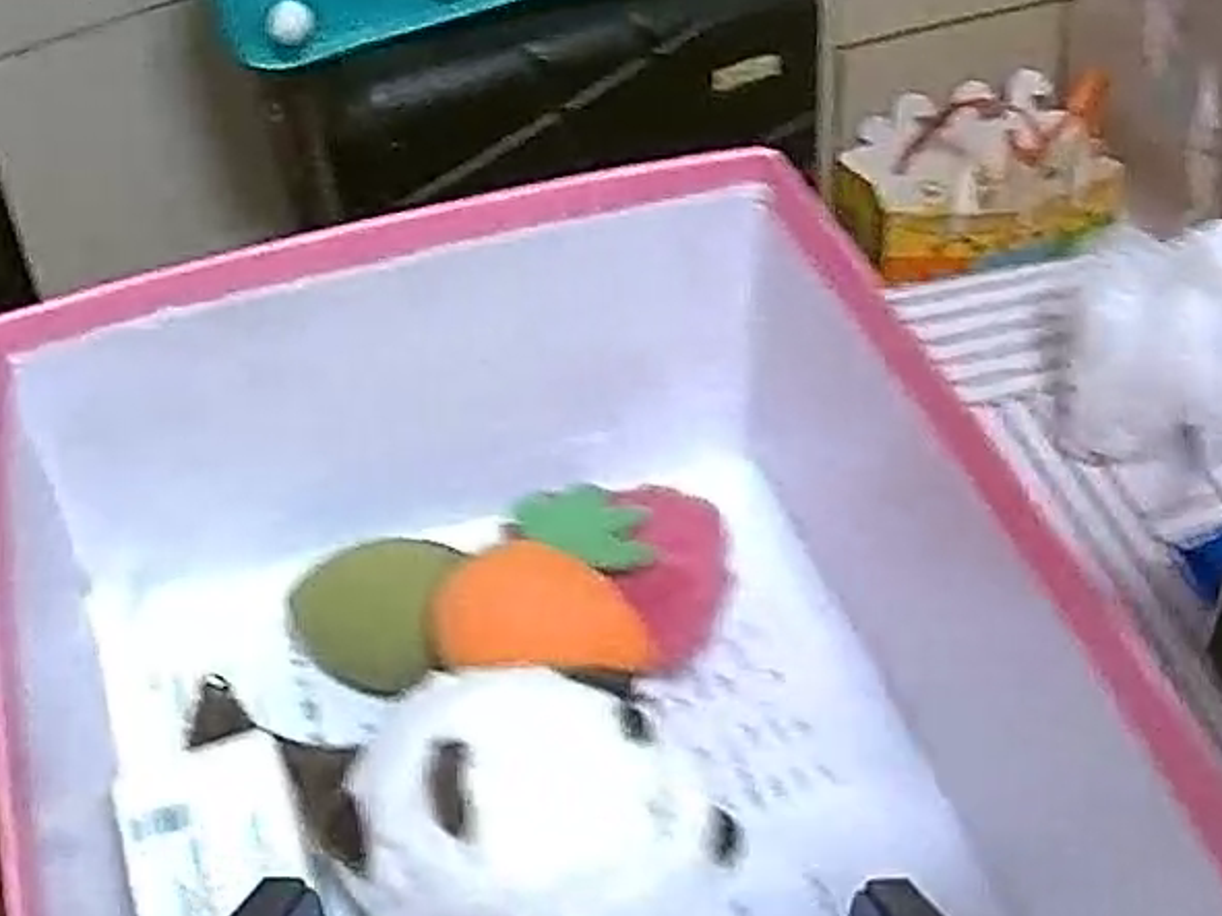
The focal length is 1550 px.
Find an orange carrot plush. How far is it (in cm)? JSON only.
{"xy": [542, 611], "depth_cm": 34.8}
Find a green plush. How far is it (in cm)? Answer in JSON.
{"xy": [369, 611], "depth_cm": 38.0}
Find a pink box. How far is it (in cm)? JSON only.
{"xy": [935, 553], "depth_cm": 34.1}
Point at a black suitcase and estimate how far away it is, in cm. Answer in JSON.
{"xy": [555, 73], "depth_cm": 90.6}
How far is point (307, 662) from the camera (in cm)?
40.7
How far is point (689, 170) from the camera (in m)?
0.376
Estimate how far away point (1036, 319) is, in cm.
49.7
